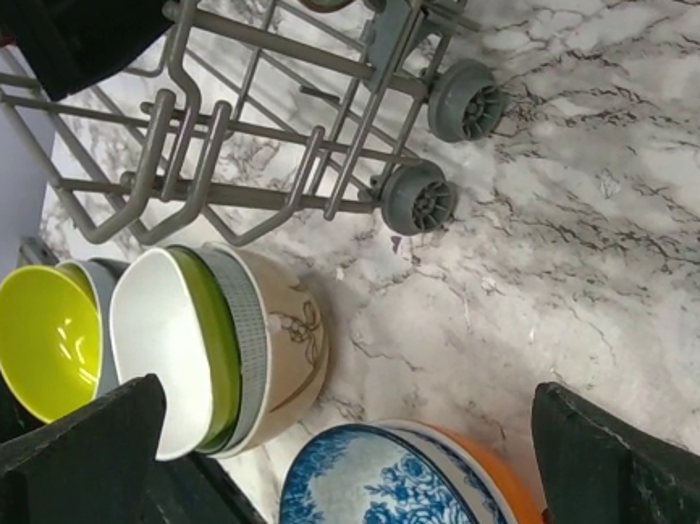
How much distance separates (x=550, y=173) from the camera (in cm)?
27.1

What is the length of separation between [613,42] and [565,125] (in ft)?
0.12

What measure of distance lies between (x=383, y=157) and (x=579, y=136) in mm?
83

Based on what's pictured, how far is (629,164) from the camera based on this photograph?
24.7cm

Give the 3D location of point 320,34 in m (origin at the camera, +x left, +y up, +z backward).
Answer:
(0.017, 0.134, -0.386)

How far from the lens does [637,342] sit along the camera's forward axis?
240mm

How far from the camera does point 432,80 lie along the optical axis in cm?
27.4

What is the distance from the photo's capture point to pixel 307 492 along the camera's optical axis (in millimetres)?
274

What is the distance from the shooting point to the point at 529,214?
277 mm

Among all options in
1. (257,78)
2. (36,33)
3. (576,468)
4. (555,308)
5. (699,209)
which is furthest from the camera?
(257,78)

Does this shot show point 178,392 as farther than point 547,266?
Yes

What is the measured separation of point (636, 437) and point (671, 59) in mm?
187

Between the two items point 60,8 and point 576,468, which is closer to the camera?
point 576,468

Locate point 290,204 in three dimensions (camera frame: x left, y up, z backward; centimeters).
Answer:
(2.3, 2.2, -24.8)

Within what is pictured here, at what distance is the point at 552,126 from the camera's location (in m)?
0.27

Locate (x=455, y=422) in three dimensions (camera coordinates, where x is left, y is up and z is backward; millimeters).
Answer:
(-51, -78, -300)

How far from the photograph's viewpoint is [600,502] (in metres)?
0.10

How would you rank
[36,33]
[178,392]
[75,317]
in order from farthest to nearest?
[75,317]
[178,392]
[36,33]

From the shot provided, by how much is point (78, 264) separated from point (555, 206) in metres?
0.31

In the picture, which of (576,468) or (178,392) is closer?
(576,468)

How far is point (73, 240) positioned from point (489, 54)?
0.51 meters

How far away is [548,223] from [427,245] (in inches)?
2.64

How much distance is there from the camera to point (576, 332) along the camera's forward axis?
258 millimetres
